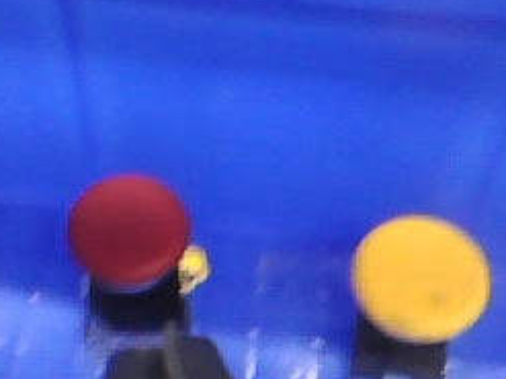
Direction check: does moving the yellow cap @ (x=423, y=281) to the red button @ (x=132, y=224) mean going left or right in the image? Format: JSON
Answer:
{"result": "left"}
To head to the yellow cap @ (x=423, y=281), should the red button @ (x=132, y=224) move down or up in the image? Format: JSON
Answer:
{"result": "down"}
Is the width of the red button @ (x=132, y=224) too great for fingers that open to 2 cm? Format: JSON
Answer:
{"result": true}
The yellow cap @ (x=423, y=281) wider than 2.7 cm? Format: JSON
Answer:
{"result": true}
